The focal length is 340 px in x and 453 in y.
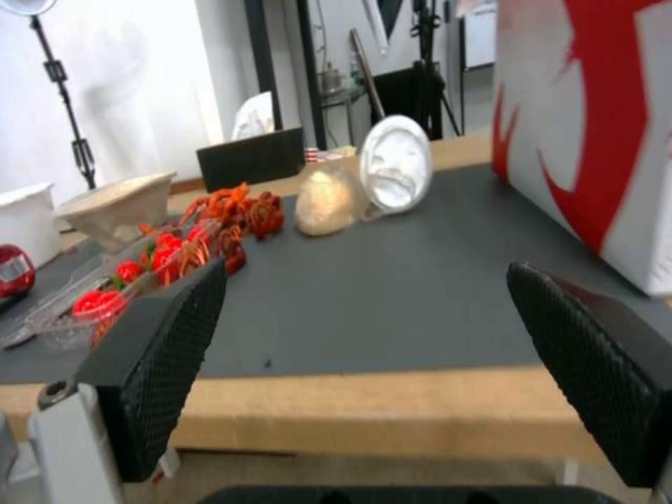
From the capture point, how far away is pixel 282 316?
29.1cm

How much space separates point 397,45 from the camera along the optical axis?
2.567 m

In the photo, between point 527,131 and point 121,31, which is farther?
point 121,31

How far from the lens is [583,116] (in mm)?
242

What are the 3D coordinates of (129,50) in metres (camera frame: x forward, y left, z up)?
(0.845, 0.526, 0.380)

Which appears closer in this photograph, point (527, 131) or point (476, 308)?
point (476, 308)

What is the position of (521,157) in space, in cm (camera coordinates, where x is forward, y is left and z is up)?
(34.6, -18.8, 7.2)

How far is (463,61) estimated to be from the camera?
7.493 ft

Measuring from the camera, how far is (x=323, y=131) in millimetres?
1493

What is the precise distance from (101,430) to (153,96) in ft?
3.074

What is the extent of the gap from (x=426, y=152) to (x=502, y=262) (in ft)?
0.532

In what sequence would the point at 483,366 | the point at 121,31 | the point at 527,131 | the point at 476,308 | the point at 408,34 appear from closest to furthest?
1. the point at 483,366
2. the point at 476,308
3. the point at 527,131
4. the point at 121,31
5. the point at 408,34

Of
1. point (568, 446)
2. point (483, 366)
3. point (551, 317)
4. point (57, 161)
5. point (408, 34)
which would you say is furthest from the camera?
point (408, 34)

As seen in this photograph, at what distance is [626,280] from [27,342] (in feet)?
1.769

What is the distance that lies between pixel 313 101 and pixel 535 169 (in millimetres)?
1216

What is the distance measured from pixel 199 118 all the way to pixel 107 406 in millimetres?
865

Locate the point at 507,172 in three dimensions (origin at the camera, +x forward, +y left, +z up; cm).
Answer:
(40.2, -20.1, 7.0)

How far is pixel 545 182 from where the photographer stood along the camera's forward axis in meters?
0.304

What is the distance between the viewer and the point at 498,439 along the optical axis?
0.168 metres

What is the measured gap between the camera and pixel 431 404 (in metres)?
0.184

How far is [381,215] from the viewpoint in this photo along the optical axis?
17.20 inches

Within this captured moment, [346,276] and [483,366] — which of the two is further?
[346,276]

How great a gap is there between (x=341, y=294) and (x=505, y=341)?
13.5 cm
